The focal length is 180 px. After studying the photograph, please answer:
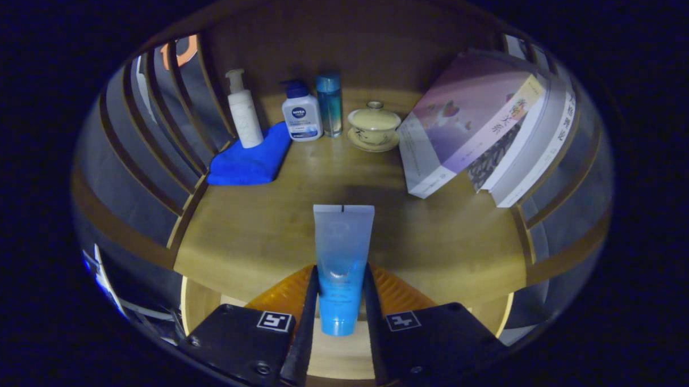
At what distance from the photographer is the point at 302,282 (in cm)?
10.7

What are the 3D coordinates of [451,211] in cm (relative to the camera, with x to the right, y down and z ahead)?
(14.1, 2.7, 21.2)

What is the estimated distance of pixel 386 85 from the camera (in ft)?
0.806

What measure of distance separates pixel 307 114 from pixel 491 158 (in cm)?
28.8

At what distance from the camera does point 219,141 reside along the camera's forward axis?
28.4cm

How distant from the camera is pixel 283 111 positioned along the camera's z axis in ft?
0.846

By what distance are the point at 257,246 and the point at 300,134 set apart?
0.737 feet

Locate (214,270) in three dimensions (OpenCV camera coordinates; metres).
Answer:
(-0.168, 0.115, 0.169)

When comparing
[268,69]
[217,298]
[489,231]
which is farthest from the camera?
[268,69]

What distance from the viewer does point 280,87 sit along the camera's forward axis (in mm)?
256

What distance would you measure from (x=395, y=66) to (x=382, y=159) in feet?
0.608

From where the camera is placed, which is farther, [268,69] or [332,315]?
[268,69]

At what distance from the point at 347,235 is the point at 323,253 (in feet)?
0.076

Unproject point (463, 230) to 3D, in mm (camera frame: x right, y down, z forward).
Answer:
(152, 54, 192)

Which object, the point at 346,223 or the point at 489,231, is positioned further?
the point at 489,231

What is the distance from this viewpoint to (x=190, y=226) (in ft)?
0.687

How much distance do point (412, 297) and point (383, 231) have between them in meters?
0.123

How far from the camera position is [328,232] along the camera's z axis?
0.397ft

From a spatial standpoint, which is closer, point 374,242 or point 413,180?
point 374,242

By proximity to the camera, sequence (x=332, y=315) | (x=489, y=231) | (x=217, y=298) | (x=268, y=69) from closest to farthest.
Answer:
(x=332, y=315) → (x=217, y=298) → (x=489, y=231) → (x=268, y=69)

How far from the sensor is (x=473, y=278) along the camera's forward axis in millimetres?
149

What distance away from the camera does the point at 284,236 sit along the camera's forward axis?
20.5 centimetres

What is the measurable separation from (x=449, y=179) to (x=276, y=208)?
221 millimetres
